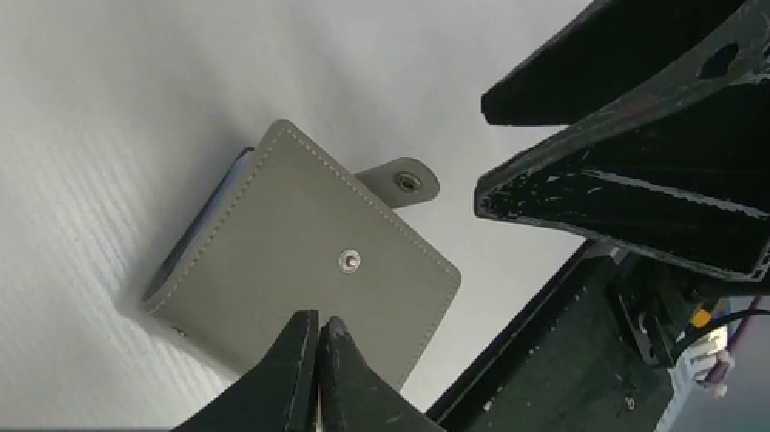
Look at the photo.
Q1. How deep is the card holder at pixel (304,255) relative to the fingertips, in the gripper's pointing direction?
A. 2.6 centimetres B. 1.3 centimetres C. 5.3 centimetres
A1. C

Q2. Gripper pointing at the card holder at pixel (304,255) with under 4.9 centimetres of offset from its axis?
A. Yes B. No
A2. A

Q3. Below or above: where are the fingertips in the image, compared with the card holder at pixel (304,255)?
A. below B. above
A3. A

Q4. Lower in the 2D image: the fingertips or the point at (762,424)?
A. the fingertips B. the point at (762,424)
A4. B

